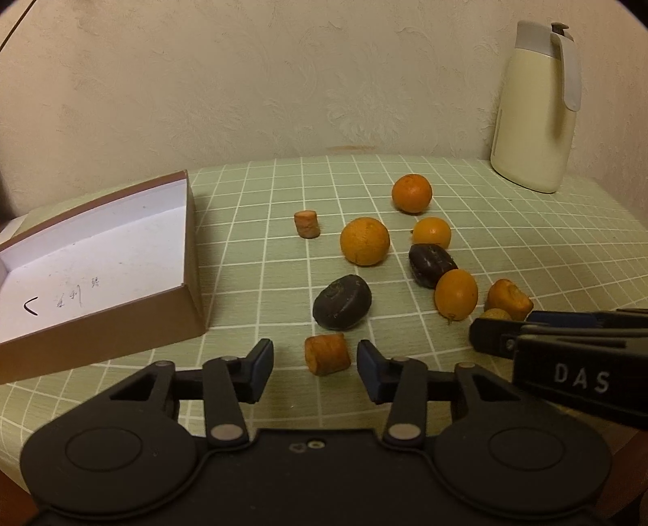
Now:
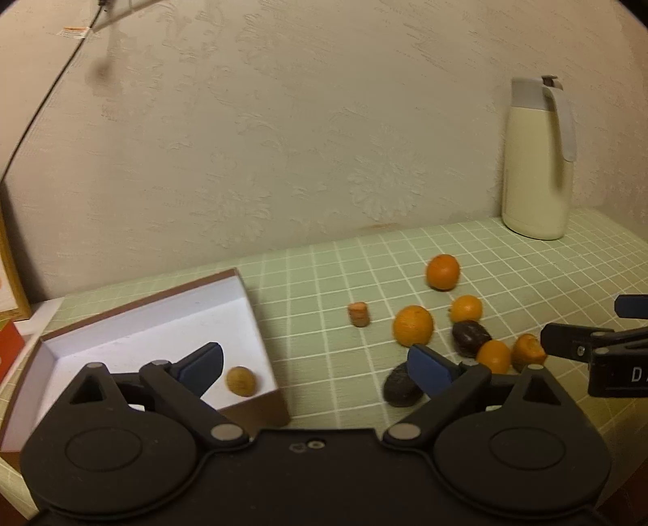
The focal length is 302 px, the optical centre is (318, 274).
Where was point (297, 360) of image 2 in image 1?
[229, 267]
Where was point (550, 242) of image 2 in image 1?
[540, 194]
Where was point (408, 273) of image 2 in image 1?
[373, 193]
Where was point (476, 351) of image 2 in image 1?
[436, 280]
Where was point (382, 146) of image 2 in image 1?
[366, 65]
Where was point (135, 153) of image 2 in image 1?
[108, 63]
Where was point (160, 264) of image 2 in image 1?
[123, 174]
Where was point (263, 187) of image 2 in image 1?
[233, 96]
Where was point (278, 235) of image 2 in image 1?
[244, 147]
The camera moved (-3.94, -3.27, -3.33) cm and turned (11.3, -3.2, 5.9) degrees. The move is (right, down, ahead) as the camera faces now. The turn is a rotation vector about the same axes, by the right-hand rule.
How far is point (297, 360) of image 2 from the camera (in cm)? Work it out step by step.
In image 1: (229, 267)
Lens distortion: small
Corrected for the turn = (229, 267) rotated by (-11.3, 3.2, -5.9) degrees = (248, 335)
Parallax in x = 248 - 297 = -49 px
Pixels from centre = 248 - 318 = -70 px
Depth = (focal length × move right - pixels from centre × move ahead) / parallax = (302 × (-3.94) - (-70) × (-3.33)) / (-49) = (-1189.88 - 233.1) / (-49) = -1422.98 / (-49) = 29.0 cm
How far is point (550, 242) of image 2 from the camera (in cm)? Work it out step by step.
In image 1: (540, 194)
Lens distortion: too large to triangulate
Depth ≈ 39.2 cm
